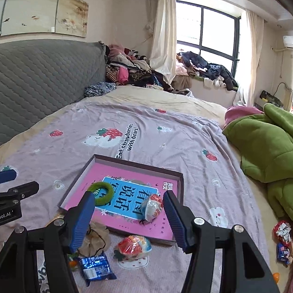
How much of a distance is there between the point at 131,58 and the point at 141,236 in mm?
2165

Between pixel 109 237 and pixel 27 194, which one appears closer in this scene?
pixel 27 194

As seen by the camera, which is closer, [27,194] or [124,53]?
[27,194]

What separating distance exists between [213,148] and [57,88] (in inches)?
43.06

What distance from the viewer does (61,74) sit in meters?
0.87

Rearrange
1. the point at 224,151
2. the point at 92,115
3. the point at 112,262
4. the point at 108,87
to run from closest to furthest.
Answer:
the point at 112,262 → the point at 224,151 → the point at 92,115 → the point at 108,87

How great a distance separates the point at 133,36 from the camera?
204.9 centimetres

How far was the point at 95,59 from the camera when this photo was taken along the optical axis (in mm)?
1302

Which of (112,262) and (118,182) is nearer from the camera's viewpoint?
(112,262)

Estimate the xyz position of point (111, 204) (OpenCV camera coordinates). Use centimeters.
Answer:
(-8.9, 15.0, 34.6)

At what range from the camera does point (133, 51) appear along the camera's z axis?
216.9cm

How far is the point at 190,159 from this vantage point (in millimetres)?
538

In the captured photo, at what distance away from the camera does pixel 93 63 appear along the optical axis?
1.27m

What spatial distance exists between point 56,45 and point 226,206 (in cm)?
141.7

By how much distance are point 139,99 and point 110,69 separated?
2.763 ft

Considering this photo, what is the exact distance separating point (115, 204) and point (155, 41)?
2.53 metres

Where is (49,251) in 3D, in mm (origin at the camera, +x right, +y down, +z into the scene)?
(-46, 51, 43)

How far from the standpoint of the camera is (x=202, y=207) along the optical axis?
36.5 cm

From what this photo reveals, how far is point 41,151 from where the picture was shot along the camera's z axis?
1.519 feet

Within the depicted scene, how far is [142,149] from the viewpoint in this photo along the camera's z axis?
563mm

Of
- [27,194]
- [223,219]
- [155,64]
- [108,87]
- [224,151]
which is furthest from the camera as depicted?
[155,64]

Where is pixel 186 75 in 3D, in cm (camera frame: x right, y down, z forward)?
(76.6, -129.9, 232.7)

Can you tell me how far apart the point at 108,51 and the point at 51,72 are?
1122 mm
